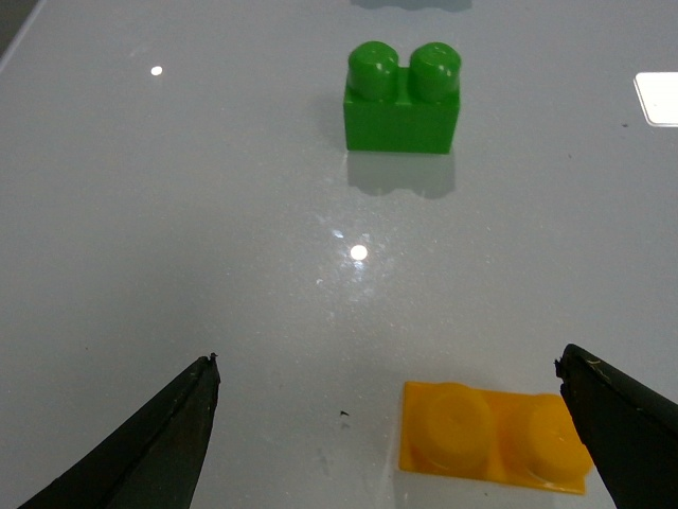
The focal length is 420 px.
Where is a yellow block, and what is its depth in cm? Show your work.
Location: (492, 436)
Opposite edges: (491, 482), (502, 391)
Apparent span = √((502 - 491)² + (482 - 391)²) = 92 px
True span ≈ 3.0 cm
Distance from the camera = focal length · true span / apparent span = 420 · 3.0 / 92 = 13.7 cm
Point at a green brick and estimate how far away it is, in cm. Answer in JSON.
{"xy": [403, 99], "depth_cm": 22.3}
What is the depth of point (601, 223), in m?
0.23
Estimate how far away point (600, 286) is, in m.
0.21
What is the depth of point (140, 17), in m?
0.35
